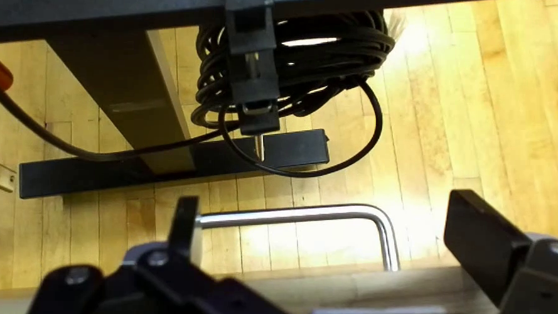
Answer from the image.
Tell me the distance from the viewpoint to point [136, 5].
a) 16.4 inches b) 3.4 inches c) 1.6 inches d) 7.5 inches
d

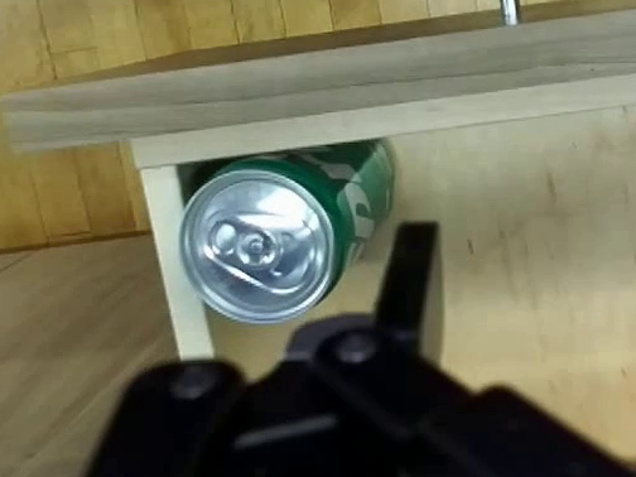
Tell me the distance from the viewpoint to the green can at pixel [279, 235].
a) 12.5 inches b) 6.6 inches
a

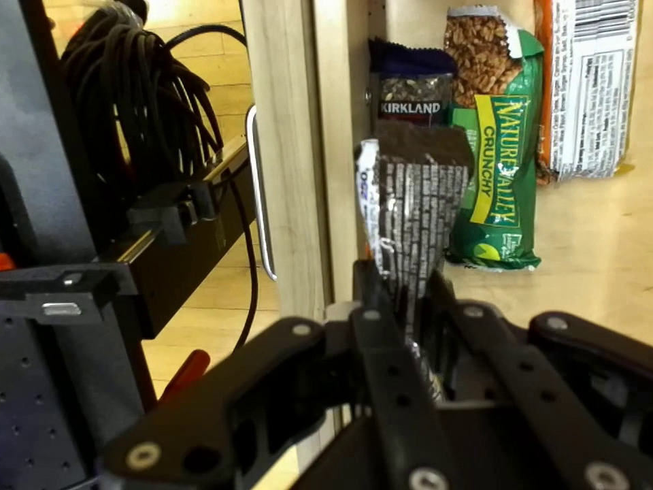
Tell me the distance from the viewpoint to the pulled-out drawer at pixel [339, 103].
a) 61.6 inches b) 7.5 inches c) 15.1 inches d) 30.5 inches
b

